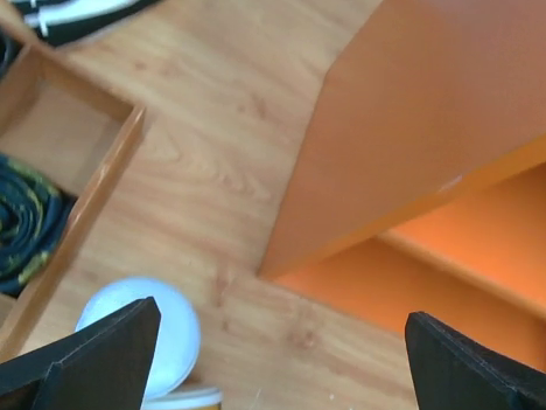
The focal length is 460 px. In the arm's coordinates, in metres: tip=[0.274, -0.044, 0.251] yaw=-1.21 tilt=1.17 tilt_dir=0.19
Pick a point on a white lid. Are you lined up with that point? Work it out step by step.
White lid: at (177, 344)
Spot straight below the gripper: (191, 348)
Error right in the image ≈ -0.009 m
Error up in the image ≈ 0.001 m
Image right, in the arm's axes = (cos(yaw), sin(yaw)) = (cos(-1.21), sin(-1.21)) = (0.353, -0.936)
Image up, in the arm's axes = (-sin(yaw), cos(yaw)) = (0.936, 0.353)
Move = error right * image right + error up * image up = -0.009 * (0.353, -0.936) + 0.001 * (0.936, 0.353) = (-0.002, 0.009) m
Target = tip + move = (0.274, -0.044) + (-0.002, 0.009) = (0.272, -0.035) m
Length of the move = sqrt((-0.002)^2 + 0.009^2) = 0.009 m
Lined up (within 0.02 m)? 0.009 < 0.02, so yes
